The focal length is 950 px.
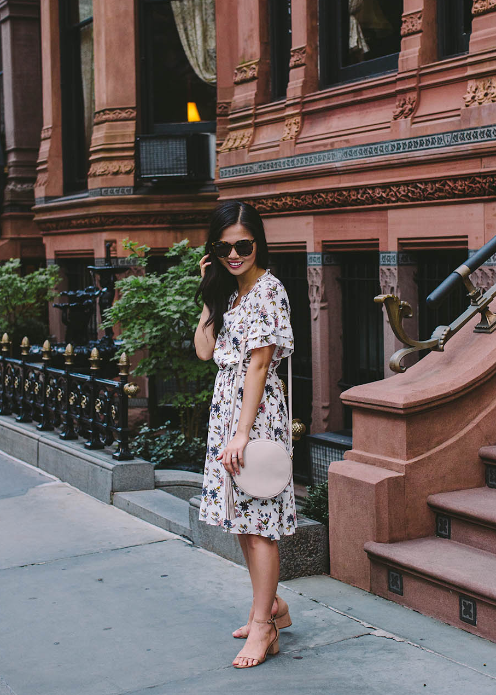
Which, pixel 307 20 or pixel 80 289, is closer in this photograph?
pixel 307 20

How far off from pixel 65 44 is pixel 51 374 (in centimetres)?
771

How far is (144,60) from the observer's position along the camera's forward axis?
1295 centimetres

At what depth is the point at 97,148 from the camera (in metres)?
13.0

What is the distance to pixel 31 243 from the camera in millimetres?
17943

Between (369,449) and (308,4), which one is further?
(308,4)

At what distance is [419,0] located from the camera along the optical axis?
27.1 ft

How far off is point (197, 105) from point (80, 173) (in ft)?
10.3

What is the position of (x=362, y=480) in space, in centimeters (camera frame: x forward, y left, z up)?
(534, -64, -74)

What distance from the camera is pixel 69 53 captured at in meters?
15.2

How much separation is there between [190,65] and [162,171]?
1.64 m

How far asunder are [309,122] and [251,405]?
609 centimetres

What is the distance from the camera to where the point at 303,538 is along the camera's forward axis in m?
5.61

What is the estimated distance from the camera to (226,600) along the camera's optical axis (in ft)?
17.5

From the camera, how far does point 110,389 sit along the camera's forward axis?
318 inches

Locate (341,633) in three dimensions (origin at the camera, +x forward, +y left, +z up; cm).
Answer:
(477, -47, -143)

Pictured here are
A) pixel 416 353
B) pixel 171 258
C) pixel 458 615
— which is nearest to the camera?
pixel 458 615

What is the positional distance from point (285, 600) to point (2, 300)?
8884mm

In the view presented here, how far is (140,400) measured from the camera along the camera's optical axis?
12.7m

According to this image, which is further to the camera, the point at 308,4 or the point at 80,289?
the point at 80,289

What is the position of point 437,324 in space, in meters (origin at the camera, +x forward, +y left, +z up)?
(8.61, -1.72, 0.21)

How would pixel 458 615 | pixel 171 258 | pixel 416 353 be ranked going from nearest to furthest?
1. pixel 458 615
2. pixel 416 353
3. pixel 171 258

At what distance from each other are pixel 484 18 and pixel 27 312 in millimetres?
9093
